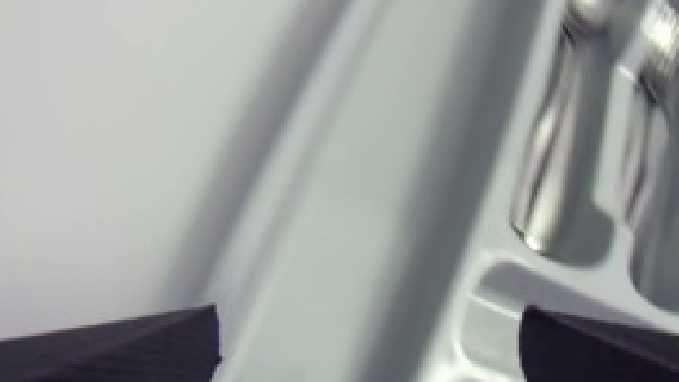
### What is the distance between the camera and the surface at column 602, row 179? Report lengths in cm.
27.3 centimeters

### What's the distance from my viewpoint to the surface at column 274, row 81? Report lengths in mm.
277 millimeters

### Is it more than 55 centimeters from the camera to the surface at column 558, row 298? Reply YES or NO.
NO

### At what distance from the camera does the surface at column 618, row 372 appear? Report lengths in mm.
71 millimeters

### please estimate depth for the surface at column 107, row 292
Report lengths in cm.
23.0 centimeters

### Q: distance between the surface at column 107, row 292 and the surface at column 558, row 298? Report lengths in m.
0.189 meters

